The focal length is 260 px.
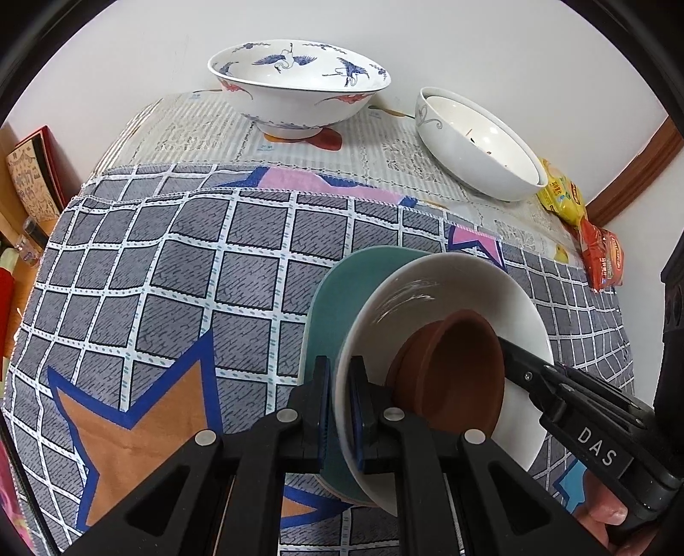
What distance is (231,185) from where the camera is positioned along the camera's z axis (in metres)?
0.17

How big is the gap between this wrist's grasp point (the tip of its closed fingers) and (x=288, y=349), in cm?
3.8

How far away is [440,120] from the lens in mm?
204

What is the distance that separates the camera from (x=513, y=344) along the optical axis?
12.2 centimetres

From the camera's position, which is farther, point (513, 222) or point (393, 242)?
point (513, 222)

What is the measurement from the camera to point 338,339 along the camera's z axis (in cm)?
12.5

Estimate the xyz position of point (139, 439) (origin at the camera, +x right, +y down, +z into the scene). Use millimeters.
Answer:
(-107, 76, 95)

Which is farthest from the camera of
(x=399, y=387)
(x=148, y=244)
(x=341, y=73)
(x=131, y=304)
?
(x=341, y=73)

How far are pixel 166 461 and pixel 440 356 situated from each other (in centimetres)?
12.5

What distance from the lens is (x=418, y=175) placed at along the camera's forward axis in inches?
10.00

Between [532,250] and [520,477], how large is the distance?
303 mm

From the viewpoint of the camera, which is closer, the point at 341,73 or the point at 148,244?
the point at 148,244

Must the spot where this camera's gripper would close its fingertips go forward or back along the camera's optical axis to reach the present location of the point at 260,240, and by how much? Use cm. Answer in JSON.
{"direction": "forward", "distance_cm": 3.5}

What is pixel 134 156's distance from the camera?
181mm

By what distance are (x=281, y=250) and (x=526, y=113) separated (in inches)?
18.64

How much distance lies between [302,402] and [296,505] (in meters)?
0.09

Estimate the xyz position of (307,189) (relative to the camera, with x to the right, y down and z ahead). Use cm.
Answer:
(-2.4, -8.3, 18.9)

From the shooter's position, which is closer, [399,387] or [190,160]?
[399,387]

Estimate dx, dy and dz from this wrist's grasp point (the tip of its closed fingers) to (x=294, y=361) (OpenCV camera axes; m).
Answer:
(-0.026, 0.003, 0.022)

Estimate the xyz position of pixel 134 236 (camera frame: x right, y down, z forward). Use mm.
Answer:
(-149, -45, 146)

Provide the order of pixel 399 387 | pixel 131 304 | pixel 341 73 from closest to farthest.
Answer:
pixel 399 387 → pixel 131 304 → pixel 341 73

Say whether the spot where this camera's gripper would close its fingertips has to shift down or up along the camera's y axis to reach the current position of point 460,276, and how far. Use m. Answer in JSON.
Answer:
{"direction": "up", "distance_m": 0.046}

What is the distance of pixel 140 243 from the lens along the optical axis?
0.474 feet

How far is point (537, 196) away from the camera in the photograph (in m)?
0.34

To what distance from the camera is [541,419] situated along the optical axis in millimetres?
85

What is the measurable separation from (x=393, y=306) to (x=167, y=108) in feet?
1.20

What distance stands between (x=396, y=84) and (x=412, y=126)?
7.0 cm
